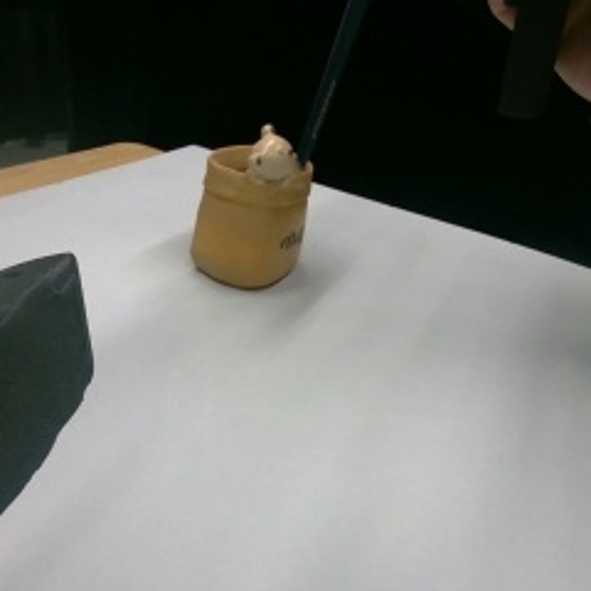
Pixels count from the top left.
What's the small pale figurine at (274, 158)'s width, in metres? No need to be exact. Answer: Close to 0.03 metres.
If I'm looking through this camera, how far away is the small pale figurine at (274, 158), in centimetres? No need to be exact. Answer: 32 centimetres from the camera.
